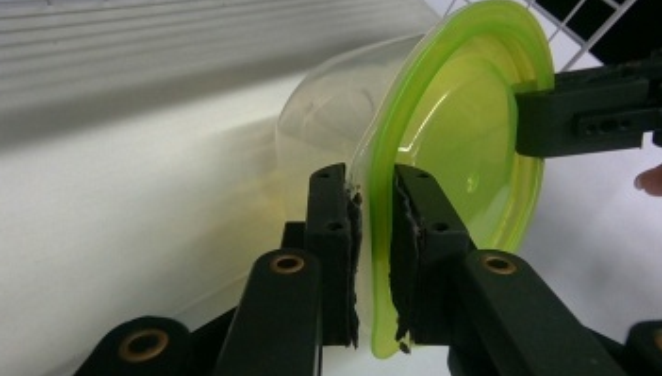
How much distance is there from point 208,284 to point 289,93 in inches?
4.29

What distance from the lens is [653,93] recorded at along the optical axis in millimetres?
145

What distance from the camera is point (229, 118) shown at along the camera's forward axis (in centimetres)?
18.6

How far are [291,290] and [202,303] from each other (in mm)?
85

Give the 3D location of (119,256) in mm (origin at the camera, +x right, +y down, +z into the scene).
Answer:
(-70, 23, 136)

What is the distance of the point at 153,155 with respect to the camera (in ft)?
0.530

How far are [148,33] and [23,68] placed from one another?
57 millimetres

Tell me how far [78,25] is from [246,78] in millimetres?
78

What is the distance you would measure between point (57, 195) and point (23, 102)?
45mm

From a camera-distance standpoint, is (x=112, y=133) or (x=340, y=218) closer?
(x=340, y=218)

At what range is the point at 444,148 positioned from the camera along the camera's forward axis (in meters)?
0.137

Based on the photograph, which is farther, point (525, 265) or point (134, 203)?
point (134, 203)

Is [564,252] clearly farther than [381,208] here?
Yes

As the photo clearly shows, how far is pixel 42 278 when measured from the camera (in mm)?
124

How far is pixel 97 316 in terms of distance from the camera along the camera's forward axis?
0.405 feet

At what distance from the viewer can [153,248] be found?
14.1 cm

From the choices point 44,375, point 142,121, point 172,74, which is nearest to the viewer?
point 44,375

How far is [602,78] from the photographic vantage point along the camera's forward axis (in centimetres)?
14.4

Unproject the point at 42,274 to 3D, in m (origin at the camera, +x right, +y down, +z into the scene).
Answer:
(-0.088, 0.027, 0.124)

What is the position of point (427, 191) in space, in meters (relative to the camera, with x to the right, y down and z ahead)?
(0.022, 0.001, 0.092)

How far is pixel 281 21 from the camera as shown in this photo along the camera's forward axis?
24.3 centimetres

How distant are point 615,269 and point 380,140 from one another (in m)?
0.221

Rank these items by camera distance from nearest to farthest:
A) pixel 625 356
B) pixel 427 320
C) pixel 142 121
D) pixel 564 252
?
pixel 625 356 < pixel 427 320 < pixel 142 121 < pixel 564 252
